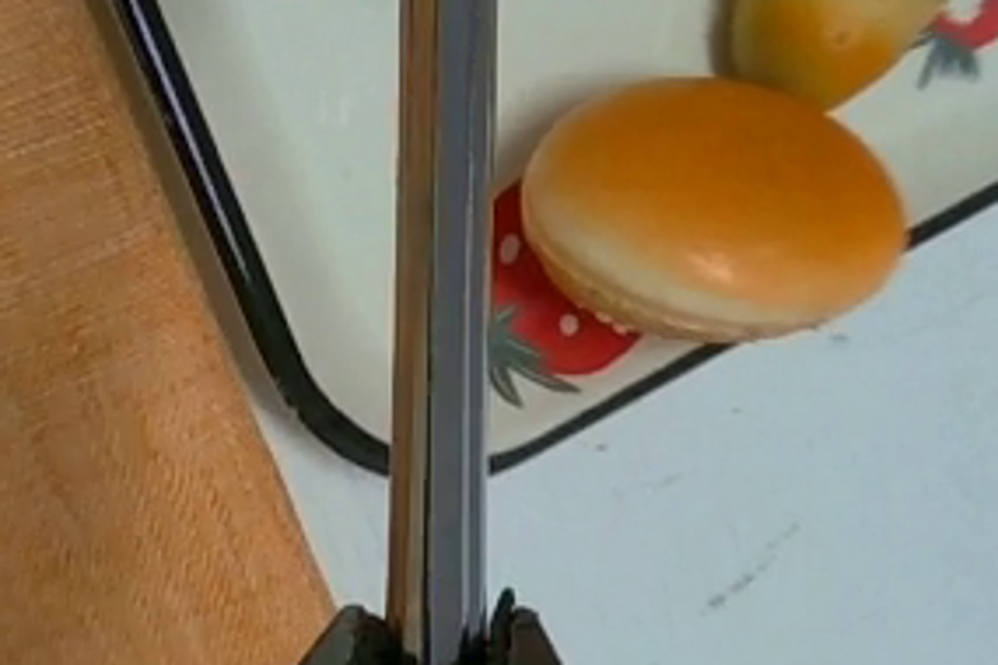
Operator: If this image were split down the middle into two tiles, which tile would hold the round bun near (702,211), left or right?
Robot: right
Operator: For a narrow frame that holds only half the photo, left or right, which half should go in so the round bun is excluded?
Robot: left
